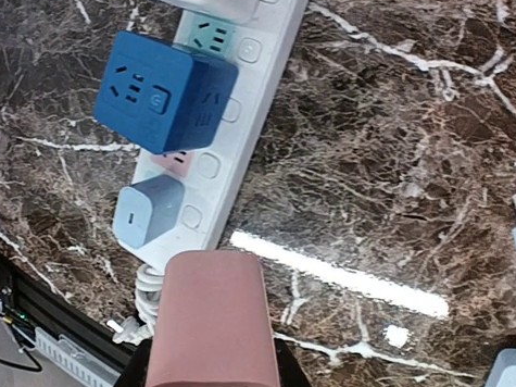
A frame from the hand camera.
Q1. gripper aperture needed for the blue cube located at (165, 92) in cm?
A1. 7.8

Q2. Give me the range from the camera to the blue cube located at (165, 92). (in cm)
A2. 19.4

